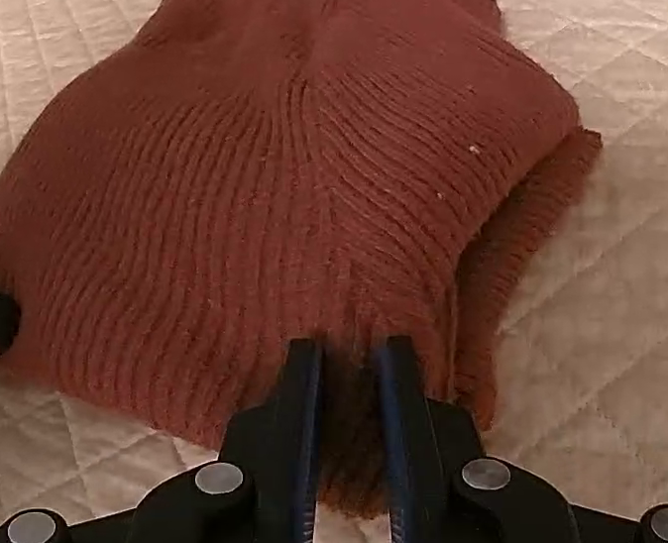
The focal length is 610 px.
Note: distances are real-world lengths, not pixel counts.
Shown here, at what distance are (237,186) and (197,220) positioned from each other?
0.014 metres

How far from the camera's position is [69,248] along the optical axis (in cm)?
16.6

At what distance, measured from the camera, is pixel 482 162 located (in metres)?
0.150

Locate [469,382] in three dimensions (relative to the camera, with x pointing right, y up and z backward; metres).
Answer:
(0.031, -0.026, -0.139)

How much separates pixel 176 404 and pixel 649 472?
111 millimetres

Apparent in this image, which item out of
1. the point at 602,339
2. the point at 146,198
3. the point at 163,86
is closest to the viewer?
the point at 602,339

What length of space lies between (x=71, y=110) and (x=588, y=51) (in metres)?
0.200

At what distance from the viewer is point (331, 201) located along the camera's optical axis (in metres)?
0.146

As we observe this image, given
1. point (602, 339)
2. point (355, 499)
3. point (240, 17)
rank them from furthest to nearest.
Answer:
point (240, 17)
point (602, 339)
point (355, 499)

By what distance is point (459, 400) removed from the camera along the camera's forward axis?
0.450 feet

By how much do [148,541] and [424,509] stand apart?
36 millimetres

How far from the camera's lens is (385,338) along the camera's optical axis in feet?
0.382

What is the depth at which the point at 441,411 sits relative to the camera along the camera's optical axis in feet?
0.314

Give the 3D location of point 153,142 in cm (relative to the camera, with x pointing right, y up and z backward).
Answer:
(-5.6, 3.9, -17.9)

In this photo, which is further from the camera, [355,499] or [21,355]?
[21,355]

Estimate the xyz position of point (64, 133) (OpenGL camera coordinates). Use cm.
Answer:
(-9.5, 4.7, -19.7)

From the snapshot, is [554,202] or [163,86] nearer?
[554,202]

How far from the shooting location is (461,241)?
0.458 feet

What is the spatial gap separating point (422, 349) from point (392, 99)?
74 mm

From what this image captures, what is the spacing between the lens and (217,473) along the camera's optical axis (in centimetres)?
8.1

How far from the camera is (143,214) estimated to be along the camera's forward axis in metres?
0.165

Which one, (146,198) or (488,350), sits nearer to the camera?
(488,350)

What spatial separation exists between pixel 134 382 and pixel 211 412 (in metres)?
0.024
